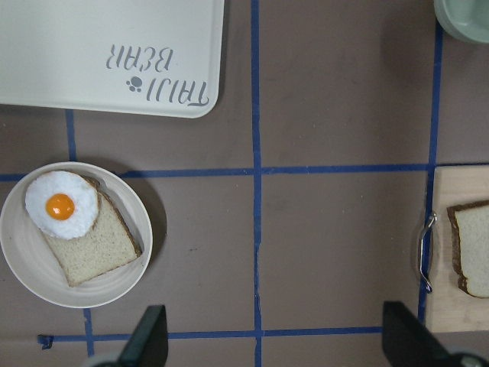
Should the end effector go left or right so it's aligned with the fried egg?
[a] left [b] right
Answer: a
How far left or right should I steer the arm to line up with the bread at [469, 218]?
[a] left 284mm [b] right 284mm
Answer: b
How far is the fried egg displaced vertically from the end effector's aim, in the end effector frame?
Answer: Up 2mm.
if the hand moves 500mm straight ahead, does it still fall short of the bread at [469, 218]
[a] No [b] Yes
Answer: a
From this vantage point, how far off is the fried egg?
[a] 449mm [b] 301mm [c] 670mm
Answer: a
